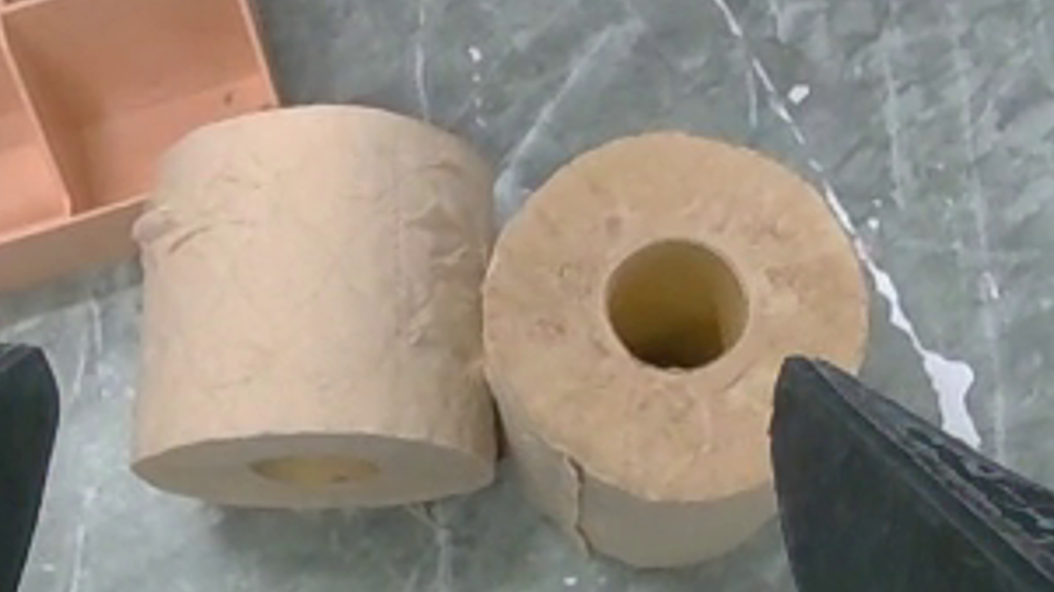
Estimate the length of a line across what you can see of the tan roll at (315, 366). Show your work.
Actual size ≈ 13.4 cm
Edges: (315, 110), (315, 506)
Size in the image = 506 - 110 = 396 px
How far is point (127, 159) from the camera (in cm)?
54.4
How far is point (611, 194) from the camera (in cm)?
41.3
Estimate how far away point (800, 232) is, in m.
0.40
